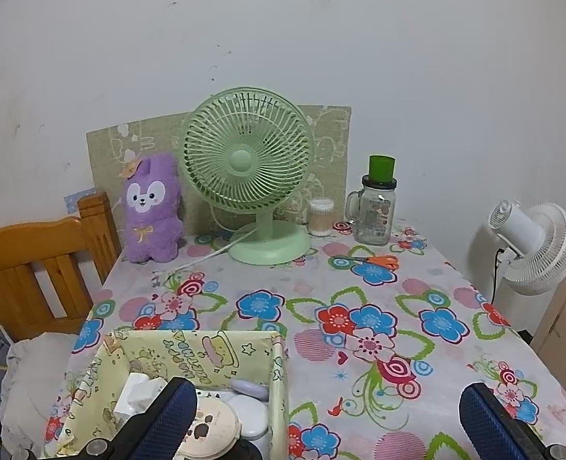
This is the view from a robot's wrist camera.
Question: Next, the distance between the surface at (339, 251) and the surface at (483, 321). Give it in millimeters.
Answer: 314 mm

Question: Camera-to-surface at (499, 70) range in millimeters?
Answer: 644 mm

Question: What depth would a depth sensor at the camera report for the surface at (177, 370) in millimeters?
Answer: 310 mm

Question: Looking at this photo, what's the depth of the surface at (483, 321) in millimeters?
Answer: 421 mm

Question: In this image, which is closer: the surface at (339, 251) or the surface at (339, 437)?
Answer: the surface at (339, 437)

Question: Which is the far one, the surface at (199, 140) or the surface at (350, 133)?
Answer: the surface at (350, 133)

Question: Give me the direct distance from the surface at (199, 140) to the surface at (499, 70). Give it in millimeters.
Answer: 782 mm

